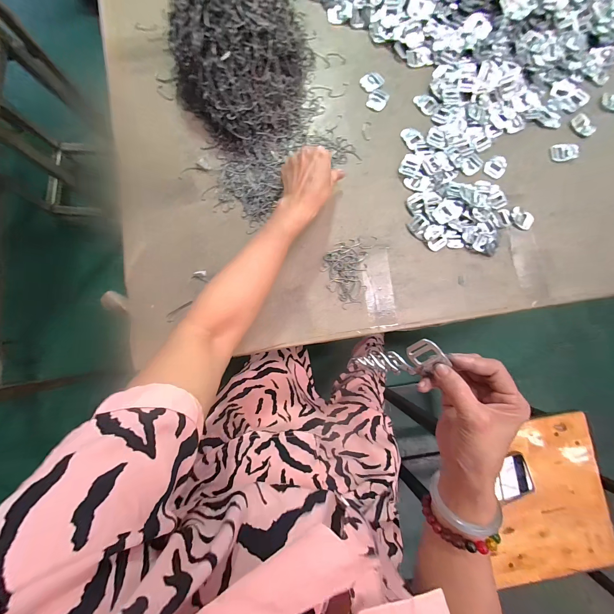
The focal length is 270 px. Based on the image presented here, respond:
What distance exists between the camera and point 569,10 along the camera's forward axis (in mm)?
445

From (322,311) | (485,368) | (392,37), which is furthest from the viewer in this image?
(392,37)

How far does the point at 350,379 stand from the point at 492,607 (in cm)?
51.0

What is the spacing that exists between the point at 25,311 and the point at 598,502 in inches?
79.63

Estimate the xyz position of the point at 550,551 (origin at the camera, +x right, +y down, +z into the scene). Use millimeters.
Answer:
(493, 496, 552)

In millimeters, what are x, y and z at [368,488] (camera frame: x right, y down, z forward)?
(91, 268, 402)

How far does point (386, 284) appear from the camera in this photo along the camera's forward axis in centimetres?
43.6

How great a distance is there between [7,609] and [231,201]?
452 millimetres

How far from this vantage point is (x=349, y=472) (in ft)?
1.374

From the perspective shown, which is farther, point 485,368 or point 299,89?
point 299,89

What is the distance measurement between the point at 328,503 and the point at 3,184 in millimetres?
1539

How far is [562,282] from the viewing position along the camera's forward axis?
0.468m

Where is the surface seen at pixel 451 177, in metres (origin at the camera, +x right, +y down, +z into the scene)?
(0.242, -0.218, 0.457)

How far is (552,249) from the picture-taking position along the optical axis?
45.9cm

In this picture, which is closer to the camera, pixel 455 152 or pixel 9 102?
pixel 455 152

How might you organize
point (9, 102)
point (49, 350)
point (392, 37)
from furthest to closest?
point (49, 350) > point (9, 102) > point (392, 37)

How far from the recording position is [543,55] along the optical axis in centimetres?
46.3

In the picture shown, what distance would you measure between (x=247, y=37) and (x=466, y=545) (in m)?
0.658

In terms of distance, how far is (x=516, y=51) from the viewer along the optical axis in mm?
457

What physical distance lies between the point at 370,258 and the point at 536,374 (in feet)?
5.293

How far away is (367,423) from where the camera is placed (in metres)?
0.579

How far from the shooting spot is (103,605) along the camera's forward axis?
107mm
